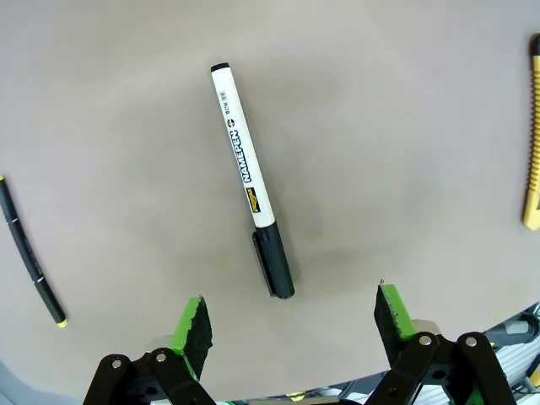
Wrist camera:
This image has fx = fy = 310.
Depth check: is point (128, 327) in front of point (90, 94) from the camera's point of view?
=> No
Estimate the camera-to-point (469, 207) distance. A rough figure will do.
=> 7 inches from the camera.
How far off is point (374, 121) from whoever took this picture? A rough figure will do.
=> I'd say 6 inches.
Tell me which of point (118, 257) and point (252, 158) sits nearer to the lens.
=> point (252, 158)
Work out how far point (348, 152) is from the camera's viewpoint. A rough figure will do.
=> 6 inches or so.
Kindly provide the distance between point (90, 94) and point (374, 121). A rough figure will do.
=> Roughly 6 inches.
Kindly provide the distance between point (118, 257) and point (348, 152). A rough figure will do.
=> Close to 6 inches.
